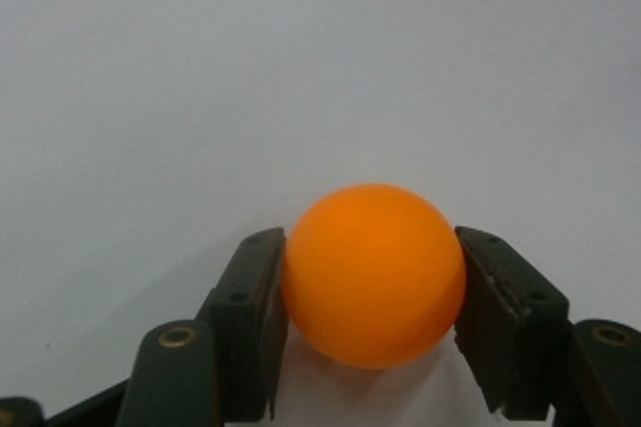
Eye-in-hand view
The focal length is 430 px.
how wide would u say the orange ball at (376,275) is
3.5 centimeters
